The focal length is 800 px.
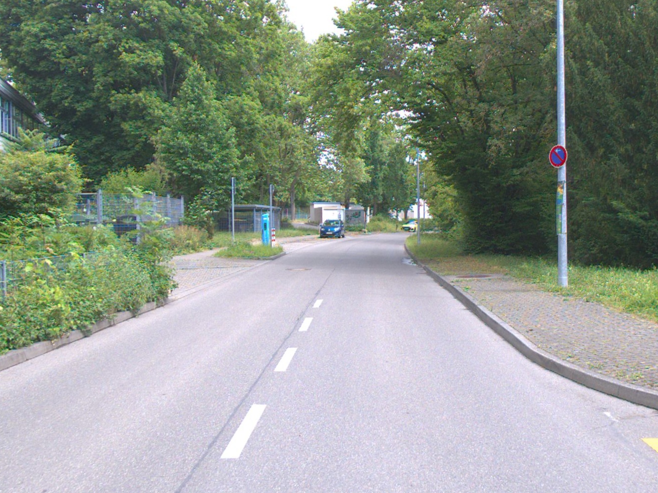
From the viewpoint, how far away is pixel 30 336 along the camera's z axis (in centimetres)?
920

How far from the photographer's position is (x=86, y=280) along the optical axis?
10849 mm

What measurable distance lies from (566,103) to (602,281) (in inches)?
207

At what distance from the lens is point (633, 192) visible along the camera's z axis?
60.5 ft

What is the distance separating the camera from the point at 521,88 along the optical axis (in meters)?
30.4

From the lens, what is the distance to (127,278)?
12.5 m

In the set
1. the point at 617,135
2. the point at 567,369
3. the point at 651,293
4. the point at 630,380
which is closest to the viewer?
the point at 630,380

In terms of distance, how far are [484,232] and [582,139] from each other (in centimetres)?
1175

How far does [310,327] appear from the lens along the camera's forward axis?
11.8m

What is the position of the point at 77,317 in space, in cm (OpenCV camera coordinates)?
(-312, 84, 1030)

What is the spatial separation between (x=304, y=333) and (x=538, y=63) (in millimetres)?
16182

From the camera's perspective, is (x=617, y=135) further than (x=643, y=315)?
Yes

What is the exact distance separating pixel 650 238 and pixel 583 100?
3.46 m

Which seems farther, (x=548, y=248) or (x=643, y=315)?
(x=548, y=248)

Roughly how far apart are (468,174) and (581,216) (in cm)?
722

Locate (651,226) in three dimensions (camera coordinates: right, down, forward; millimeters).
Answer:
(7413, -425, 17968)

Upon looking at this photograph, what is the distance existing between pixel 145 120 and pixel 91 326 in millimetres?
49275

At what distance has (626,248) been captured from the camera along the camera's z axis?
22291 millimetres

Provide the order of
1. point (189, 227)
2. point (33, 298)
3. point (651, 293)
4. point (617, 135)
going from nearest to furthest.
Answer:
point (33, 298) < point (651, 293) < point (617, 135) < point (189, 227)

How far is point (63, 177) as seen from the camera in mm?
26876

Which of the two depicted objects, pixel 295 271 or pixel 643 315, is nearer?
pixel 643 315

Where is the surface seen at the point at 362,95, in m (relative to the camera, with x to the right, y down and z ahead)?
(1.13, -4.86, 26.92)

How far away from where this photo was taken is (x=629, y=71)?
17.5 m
